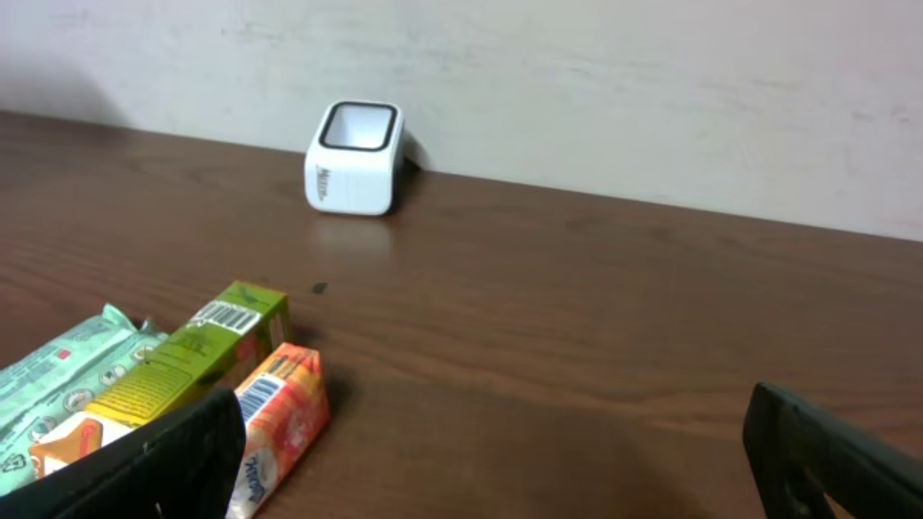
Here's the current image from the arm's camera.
Operator: Someone named the side of the white scanner that the green-and-white packet seen at <66, 373> is on and got it wrong. Which side did they name, right or left?
A. left
B. right
Robot: B
Operator: If the gripper slid straight sideways into the green-and-white packet seen at <66, 373>, which side of the green-and-white packet seen at <66, 373>, as the camera sees it, would take the hit, left or right?
A. left
B. right
Robot: B
Operator: If a function returns true when its first argument is farther from the camera, does `check(the green-and-white packet seen at <66, 373>, the white scanner)` return true?
A. yes
B. no
Robot: B
